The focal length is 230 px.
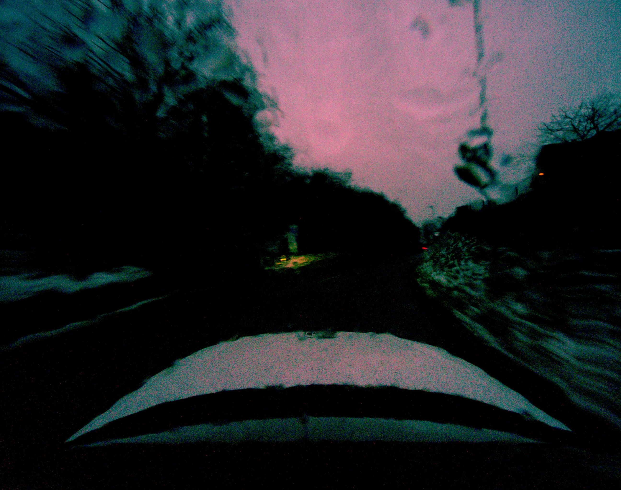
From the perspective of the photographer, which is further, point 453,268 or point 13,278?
point 453,268

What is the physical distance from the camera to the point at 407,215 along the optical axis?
4941 cm

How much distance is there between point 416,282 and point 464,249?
449cm

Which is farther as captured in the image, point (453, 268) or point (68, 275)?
point (453, 268)

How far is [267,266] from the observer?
615 inches

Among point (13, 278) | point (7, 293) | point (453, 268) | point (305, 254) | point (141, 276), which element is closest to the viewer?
point (7, 293)

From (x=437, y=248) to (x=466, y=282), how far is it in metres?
12.7

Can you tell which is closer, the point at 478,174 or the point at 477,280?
the point at 478,174

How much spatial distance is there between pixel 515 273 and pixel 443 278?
2.56 metres

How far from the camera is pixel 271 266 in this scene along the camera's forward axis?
15.8 metres

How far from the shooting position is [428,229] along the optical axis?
37830mm

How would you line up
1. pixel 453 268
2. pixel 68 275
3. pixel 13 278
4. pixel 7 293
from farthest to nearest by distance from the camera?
pixel 453 268, pixel 68 275, pixel 13 278, pixel 7 293

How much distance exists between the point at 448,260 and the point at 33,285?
13.9 metres

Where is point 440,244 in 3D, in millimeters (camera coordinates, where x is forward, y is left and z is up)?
(19014, -10284, -56)

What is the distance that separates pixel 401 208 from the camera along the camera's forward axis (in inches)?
1769

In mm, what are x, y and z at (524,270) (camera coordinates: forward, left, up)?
(5223, -4716, -593)

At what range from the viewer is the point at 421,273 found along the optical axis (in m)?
9.53

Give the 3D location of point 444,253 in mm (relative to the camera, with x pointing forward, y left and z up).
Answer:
(13430, -7472, -577)

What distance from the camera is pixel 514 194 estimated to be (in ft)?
39.8

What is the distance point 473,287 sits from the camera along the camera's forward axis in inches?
236

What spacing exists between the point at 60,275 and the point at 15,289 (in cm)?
122

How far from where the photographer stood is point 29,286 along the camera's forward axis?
199 inches

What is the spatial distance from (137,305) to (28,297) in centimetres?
185
